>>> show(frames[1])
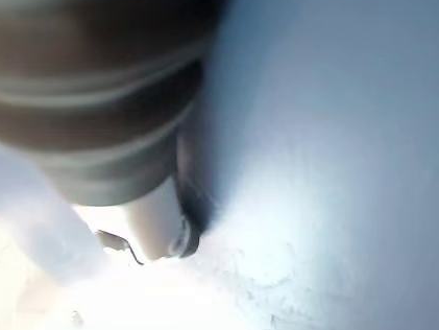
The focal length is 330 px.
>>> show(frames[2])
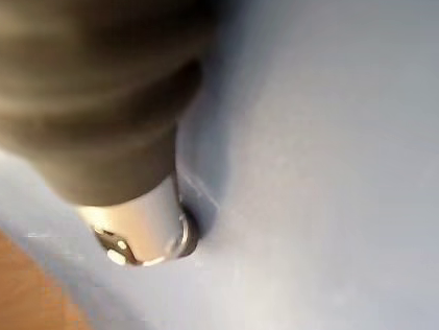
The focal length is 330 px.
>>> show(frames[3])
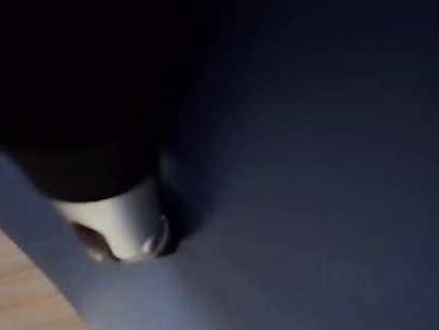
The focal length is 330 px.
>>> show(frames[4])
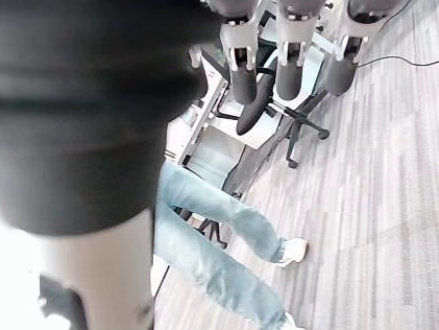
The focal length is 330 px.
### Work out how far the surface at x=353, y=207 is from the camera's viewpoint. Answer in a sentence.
Along the camera's viewing axis, the surface at x=353, y=207 is 1.630 meters out.

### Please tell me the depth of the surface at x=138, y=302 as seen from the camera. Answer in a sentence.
The photo places the surface at x=138, y=302 at a depth of 0.094 meters.

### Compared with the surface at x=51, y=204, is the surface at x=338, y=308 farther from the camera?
yes

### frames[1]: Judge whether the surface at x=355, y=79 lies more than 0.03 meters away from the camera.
yes

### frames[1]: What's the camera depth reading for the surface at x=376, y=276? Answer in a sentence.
The distance between the lens and the surface at x=376, y=276 is 0.085 meters.

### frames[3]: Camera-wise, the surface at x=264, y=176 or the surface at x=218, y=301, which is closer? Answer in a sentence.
Comparing the surface at x=264, y=176 with the surface at x=218, y=301, the nearer to the camera is the surface at x=264, y=176.

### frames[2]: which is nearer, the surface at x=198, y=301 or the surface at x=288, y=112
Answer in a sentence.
The nearer to the camera, of the surface at x=198, y=301 and the surface at x=288, y=112, is the surface at x=288, y=112.

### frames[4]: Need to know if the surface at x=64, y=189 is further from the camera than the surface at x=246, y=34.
no

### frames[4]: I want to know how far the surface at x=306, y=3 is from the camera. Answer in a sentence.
Measured from the camera, the surface at x=306, y=3 is 0.128 meters away.

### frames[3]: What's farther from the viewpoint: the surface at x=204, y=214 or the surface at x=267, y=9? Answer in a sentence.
Looking at the surface at x=204, y=214 and the surface at x=267, y=9, the one further back is the surface at x=204, y=214.

